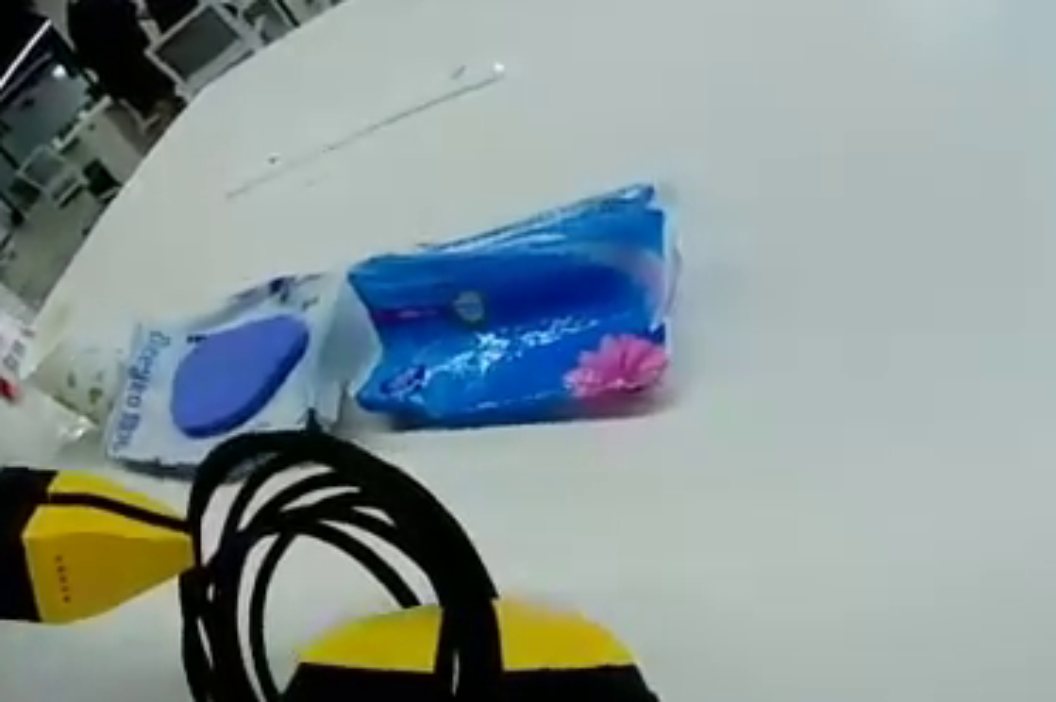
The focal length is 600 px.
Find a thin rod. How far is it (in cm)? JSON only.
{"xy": [366, 123], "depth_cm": 47.9}
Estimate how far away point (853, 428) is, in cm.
15.6
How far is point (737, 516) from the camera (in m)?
0.161
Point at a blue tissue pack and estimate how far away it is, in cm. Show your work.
Location: (522, 312)
Edges: (504, 227), (523, 421)
Span in the image = sqrt((523 - 504)^2 + (421 - 227)^2) = 195 px
Actual span ≈ 7.9 cm
Distance from the camera = focal length * actual span / span in the image = 600 * 7.9 / 195 = 24.3 cm
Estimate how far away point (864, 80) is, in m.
0.237
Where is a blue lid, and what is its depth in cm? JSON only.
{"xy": [225, 377], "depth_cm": 32.1}
